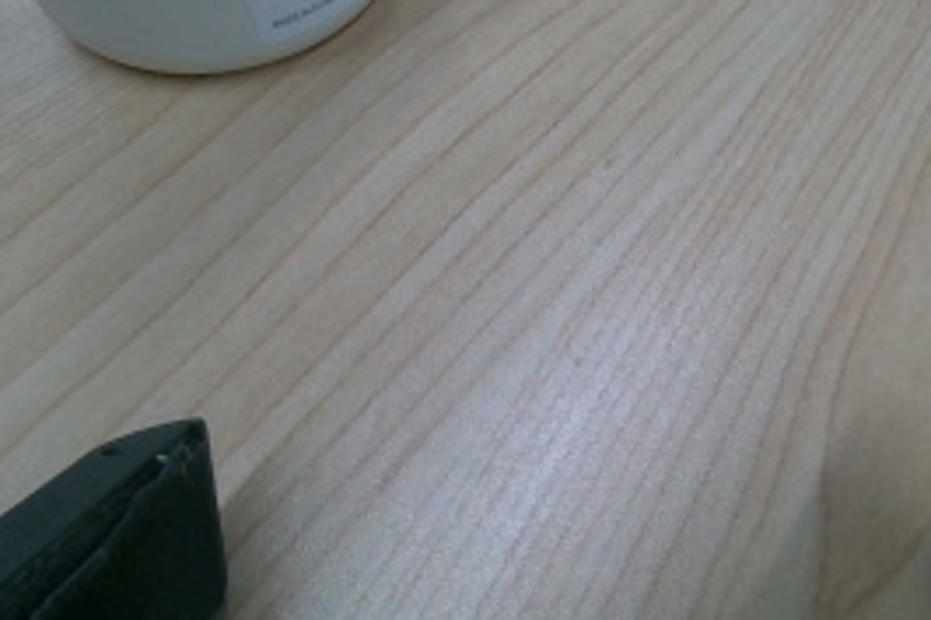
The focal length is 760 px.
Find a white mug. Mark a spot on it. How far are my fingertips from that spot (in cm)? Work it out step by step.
Where the fingertips would meet: pixel (572, 453), depth ≈ 11.4 cm
White mug: pixel (211, 22), depth ≈ 12.4 cm
Forward = object depth − fingertip depth = 12.4 − 11.4 = 1.0 cm
Right of the fingertips ≈ -5.8 cm
Down from the fingertips ≈ -7.0 cm
Total distance = √(forward² + right² + down²) = √(1.0² + (-5.8)² + (-7.0)²) = 9.1 cm
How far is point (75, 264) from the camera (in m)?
0.118
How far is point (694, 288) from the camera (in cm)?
11.5
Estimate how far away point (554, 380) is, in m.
0.108
